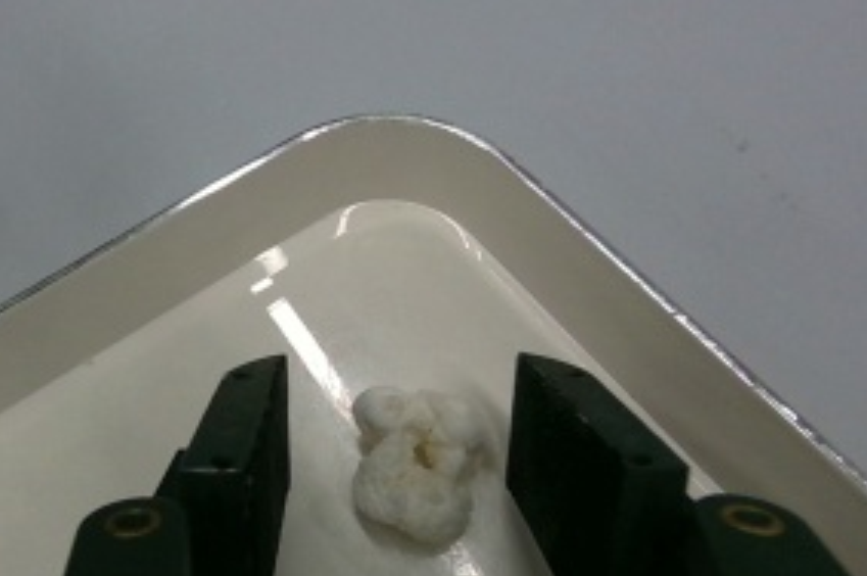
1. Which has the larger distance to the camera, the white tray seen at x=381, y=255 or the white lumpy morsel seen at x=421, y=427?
the white tray
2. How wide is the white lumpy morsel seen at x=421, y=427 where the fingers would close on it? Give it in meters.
0.016 m
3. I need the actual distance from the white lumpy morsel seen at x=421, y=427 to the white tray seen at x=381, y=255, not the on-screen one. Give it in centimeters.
4.6 cm
